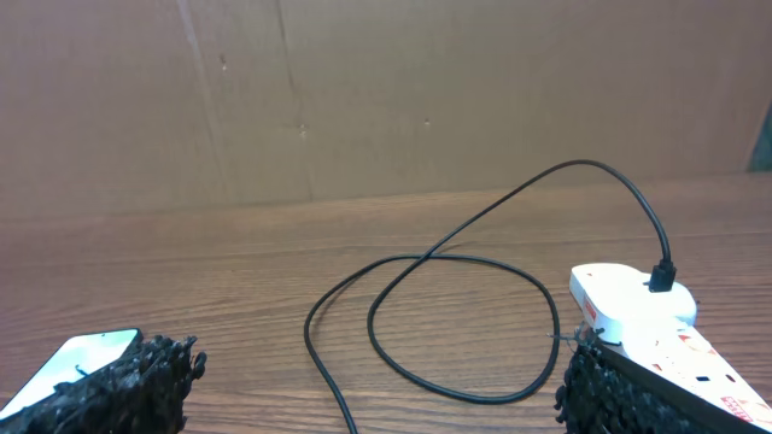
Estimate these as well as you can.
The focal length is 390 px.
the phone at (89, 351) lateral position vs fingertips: left: 0.278 m
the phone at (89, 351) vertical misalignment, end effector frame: down: 0.198 m
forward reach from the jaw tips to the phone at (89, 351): 0.206 m
